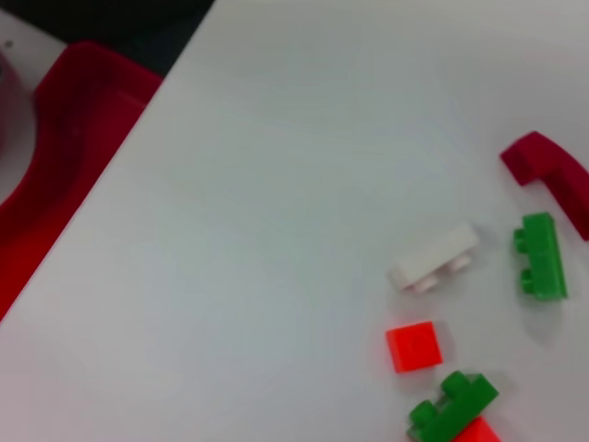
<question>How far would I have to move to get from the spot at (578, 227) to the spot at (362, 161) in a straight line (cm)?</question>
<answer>Approximately 8.8 cm</answer>
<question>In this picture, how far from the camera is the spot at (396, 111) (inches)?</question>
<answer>Approximately 9.9 in</answer>
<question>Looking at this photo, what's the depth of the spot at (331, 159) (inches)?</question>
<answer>Approximately 9.6 in</answer>
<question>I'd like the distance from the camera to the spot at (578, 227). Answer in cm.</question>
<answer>Approximately 24.3 cm</answer>
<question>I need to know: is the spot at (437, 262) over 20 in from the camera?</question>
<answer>No</answer>
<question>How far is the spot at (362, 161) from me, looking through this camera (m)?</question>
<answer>Approximately 0.246 m</answer>
